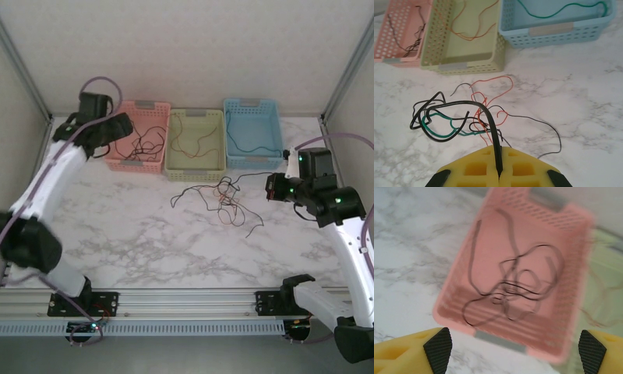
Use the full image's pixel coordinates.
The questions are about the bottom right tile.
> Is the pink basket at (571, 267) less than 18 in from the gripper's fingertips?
Yes.
